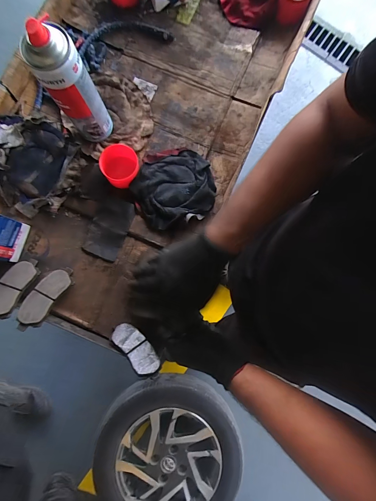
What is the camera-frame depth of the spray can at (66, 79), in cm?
43.1
